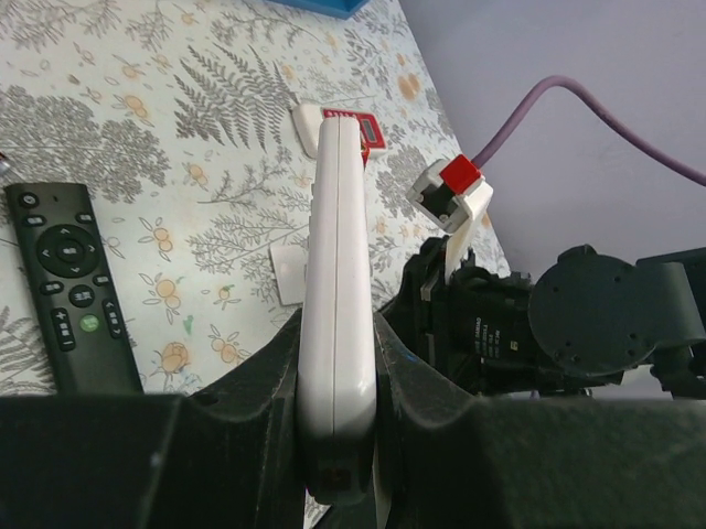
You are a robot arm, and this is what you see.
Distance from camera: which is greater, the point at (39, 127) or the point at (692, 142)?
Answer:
The point at (692, 142), I'd say.
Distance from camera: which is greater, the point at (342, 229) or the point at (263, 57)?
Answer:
The point at (263, 57), I'd say.
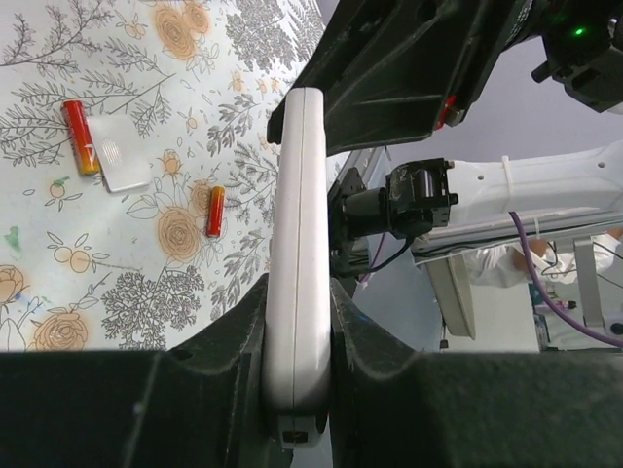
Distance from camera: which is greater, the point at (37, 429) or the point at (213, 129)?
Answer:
The point at (213, 129), I'd say.
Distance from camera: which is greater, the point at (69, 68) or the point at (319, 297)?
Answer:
The point at (69, 68), I'd say.
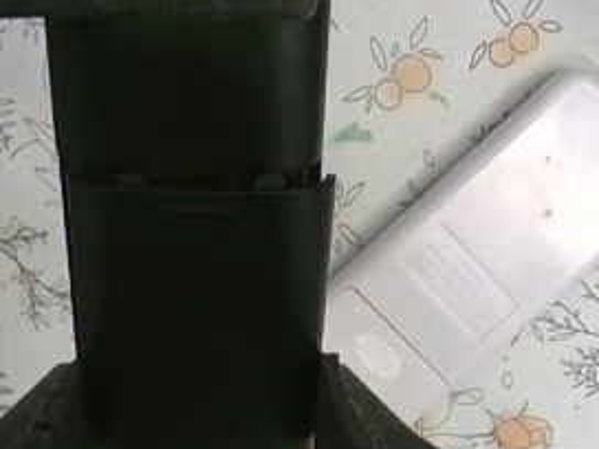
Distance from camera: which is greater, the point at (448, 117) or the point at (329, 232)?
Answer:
The point at (448, 117), I'd say.
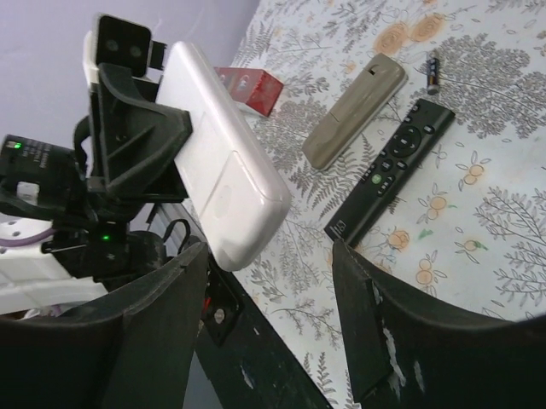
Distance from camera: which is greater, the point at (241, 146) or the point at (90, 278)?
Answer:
The point at (90, 278), I'd say.
